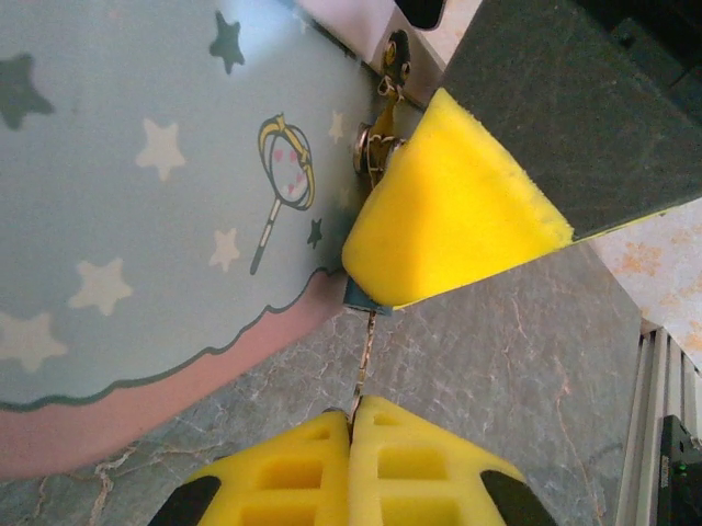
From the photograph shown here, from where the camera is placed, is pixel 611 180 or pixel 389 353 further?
pixel 389 353

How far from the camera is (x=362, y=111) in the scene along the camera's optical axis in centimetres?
8.9

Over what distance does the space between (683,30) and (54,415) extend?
0.367 feet

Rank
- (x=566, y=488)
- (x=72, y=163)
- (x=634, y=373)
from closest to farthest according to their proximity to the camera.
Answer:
1. (x=72, y=163)
2. (x=566, y=488)
3. (x=634, y=373)

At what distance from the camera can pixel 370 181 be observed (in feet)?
0.321

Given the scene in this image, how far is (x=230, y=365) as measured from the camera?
0.226ft

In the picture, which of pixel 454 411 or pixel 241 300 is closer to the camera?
pixel 241 300

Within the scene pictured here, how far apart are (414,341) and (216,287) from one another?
24.1cm

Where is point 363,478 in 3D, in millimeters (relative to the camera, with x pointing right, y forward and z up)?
(3, 63, -31)

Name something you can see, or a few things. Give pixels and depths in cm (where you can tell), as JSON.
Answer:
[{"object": "key", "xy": [363, 363]}, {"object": "tin", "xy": [133, 197], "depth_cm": 4.7}, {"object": "padlock", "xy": [357, 294], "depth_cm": 9.0}]

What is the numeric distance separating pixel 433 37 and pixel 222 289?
782mm

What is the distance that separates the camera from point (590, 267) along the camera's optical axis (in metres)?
0.585

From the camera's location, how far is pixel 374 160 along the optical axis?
0.094 m

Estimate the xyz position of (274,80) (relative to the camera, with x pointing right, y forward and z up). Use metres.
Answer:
(-0.010, 0.062, 0.026)

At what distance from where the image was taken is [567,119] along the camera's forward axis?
76 millimetres

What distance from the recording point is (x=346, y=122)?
83 millimetres

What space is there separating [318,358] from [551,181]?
18.1cm

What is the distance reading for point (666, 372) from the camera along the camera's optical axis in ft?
1.809
